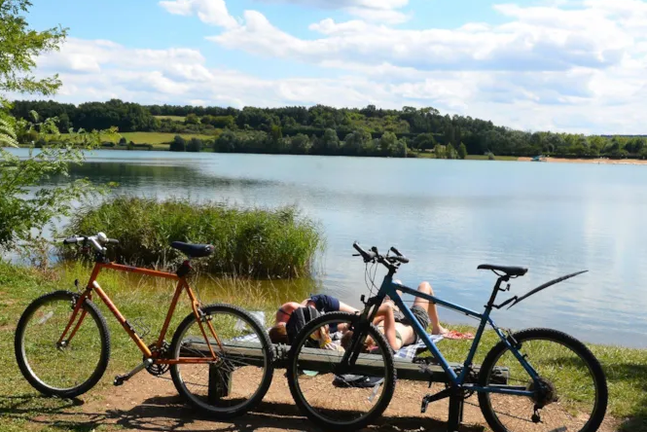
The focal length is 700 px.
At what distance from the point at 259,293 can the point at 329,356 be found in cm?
941

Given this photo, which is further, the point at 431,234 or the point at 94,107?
the point at 94,107

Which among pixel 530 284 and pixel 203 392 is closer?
pixel 203 392

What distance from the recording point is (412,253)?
69.1 ft

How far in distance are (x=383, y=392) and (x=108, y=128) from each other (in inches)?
452

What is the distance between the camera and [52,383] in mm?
5888

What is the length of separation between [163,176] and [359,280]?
30933 mm

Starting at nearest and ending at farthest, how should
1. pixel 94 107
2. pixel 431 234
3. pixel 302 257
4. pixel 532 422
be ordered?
pixel 532 422 → pixel 302 257 → pixel 431 234 → pixel 94 107

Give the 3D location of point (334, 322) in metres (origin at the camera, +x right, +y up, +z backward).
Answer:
(0.08, -0.81, -5.39)

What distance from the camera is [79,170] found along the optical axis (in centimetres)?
4906

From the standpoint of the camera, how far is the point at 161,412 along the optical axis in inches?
218

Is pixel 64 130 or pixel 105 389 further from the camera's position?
pixel 64 130

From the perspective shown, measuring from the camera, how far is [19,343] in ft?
19.0

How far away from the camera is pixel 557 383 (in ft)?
20.1

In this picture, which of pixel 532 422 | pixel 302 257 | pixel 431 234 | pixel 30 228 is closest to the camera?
pixel 532 422

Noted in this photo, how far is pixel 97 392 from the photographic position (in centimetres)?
587

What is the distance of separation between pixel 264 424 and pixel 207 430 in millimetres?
424

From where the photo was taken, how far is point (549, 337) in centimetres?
487

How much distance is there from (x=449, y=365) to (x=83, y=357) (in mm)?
3029

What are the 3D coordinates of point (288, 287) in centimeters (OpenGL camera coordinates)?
(-78, -158, -1559)

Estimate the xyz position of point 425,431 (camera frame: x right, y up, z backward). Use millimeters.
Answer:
(764, -1610, -5304)

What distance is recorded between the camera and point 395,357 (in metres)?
5.88

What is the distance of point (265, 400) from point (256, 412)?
158mm
